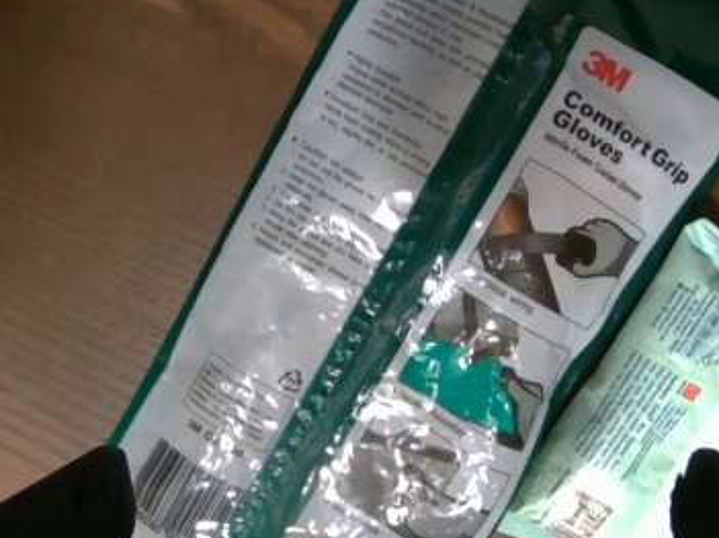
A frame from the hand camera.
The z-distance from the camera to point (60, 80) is 0.239 meters.
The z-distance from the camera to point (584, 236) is 0.212 meters.
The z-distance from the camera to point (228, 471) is 0.239 meters.
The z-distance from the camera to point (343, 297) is 0.225 meters.
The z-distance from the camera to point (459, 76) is 0.210 meters.
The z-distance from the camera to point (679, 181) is 0.211 meters.
